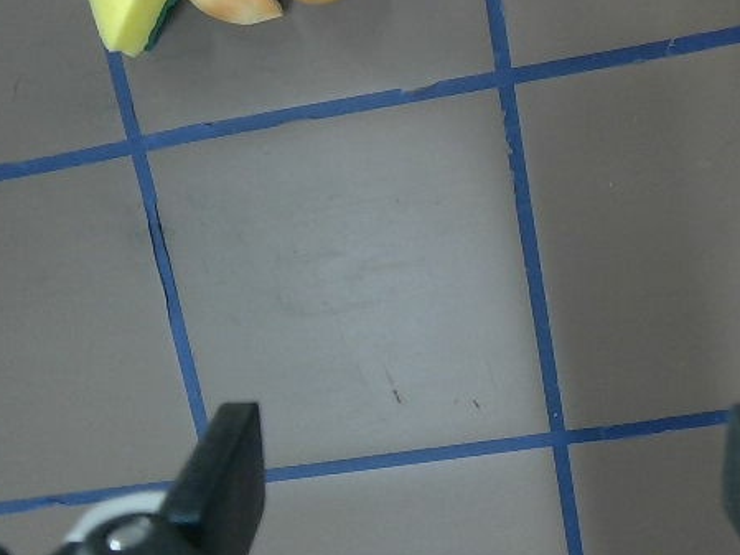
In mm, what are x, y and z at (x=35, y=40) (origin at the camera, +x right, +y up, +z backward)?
(-211, 151, -495)

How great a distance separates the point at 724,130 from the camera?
44.0 cm

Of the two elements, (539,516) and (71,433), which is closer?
(539,516)

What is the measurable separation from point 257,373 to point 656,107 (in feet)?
0.994

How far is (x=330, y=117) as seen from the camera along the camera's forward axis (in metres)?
0.476

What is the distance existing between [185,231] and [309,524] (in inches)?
8.29

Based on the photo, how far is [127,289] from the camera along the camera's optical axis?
0.516 m

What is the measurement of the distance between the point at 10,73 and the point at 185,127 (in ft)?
0.389

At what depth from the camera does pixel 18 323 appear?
53.2cm

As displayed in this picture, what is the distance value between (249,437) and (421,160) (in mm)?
354

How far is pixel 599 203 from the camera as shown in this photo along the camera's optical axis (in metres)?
0.458

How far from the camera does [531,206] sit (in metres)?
0.465

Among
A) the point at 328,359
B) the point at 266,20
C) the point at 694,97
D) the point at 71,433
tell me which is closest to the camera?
the point at 694,97

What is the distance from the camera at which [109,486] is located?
54.0cm

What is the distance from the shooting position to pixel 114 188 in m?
0.505

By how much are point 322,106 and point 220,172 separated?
0.079 metres

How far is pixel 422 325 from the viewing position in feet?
1.601

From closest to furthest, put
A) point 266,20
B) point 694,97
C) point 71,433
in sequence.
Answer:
point 694,97
point 266,20
point 71,433

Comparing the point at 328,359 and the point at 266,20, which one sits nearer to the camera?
the point at 266,20

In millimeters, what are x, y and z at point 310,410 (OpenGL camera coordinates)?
(-38, -87, -509)

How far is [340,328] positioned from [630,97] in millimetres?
231

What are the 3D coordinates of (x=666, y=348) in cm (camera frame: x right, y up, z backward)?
(18.5, -4.4, -46.5)

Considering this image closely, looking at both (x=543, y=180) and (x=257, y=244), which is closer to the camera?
(x=543, y=180)
